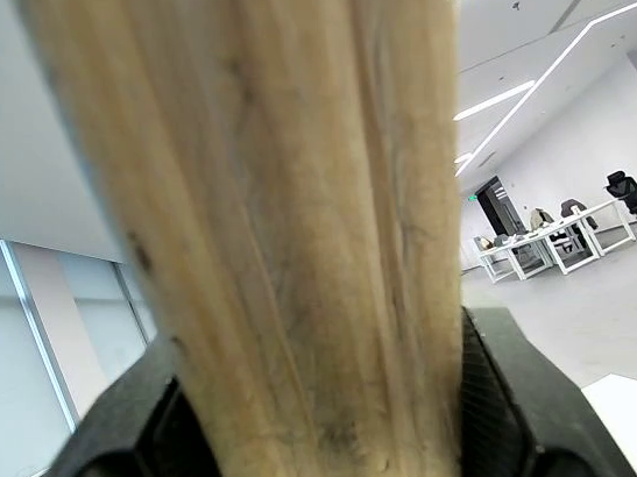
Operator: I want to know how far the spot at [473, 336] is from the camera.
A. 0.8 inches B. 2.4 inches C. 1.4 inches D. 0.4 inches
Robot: B
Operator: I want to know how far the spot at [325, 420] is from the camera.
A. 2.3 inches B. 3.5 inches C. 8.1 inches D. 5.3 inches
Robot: A
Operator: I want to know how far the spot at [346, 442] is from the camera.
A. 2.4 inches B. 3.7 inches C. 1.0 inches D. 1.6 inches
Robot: A
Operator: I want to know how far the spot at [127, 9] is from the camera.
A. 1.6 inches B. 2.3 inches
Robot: A
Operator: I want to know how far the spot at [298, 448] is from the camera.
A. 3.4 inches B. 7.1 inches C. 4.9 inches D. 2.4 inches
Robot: D
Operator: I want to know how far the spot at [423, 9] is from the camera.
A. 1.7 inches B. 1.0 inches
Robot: A
